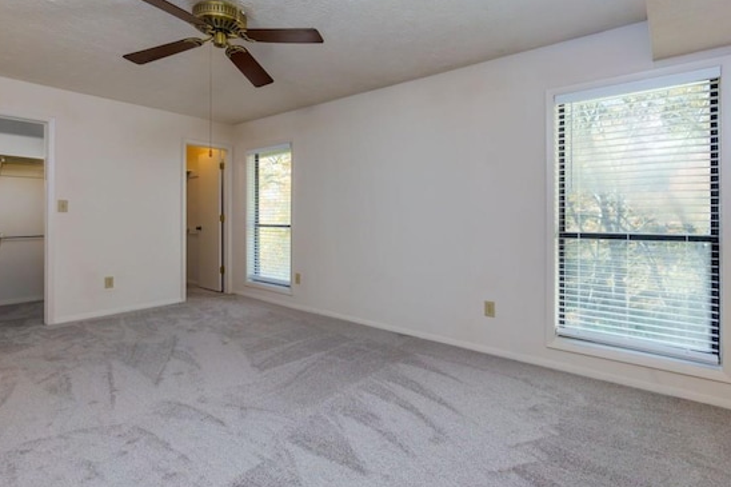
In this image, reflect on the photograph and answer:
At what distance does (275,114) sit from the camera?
15.4 feet

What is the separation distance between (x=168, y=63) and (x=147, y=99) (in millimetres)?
1251

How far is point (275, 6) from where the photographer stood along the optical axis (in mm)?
2252

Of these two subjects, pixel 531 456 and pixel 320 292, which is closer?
pixel 531 456

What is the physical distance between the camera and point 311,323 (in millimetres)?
3954

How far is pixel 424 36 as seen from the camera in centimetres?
267

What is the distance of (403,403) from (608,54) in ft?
8.64

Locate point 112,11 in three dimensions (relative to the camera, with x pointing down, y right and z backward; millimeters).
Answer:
(-1433, -1562, -2268)

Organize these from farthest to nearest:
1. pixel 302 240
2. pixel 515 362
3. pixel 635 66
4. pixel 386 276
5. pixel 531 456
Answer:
pixel 302 240, pixel 386 276, pixel 515 362, pixel 635 66, pixel 531 456

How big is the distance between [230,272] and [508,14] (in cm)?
455

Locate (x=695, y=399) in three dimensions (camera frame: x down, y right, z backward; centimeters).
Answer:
(93, 196, -244)

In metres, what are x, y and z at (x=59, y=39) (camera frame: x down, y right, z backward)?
(-1.46, -2.19, -2.62)

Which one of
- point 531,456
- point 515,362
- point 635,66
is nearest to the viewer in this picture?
point 531,456

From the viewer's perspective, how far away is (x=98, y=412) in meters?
2.10

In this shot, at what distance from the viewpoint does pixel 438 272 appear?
3.46 metres

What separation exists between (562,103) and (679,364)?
186cm

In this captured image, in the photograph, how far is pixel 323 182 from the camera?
428 cm

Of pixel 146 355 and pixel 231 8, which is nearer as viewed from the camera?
pixel 231 8

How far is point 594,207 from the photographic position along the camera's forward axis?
9.09 feet

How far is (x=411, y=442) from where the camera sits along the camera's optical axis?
192 centimetres

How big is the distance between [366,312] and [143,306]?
2.65 m

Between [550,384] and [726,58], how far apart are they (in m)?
2.21

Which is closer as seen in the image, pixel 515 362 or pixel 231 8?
pixel 231 8
